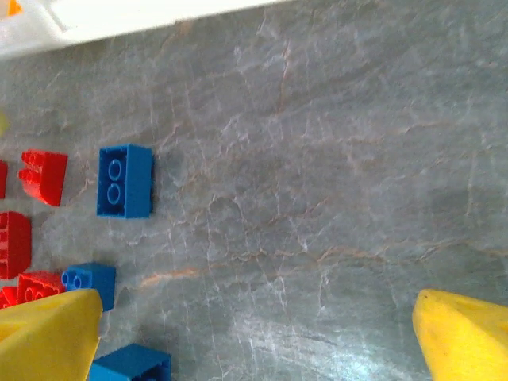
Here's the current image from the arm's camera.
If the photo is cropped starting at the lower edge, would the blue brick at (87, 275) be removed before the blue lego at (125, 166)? Yes
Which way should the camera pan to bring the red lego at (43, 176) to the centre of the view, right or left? Left
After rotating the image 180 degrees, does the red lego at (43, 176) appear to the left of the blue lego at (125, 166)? No
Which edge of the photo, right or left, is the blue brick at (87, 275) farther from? Right
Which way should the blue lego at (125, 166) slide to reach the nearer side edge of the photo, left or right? Left
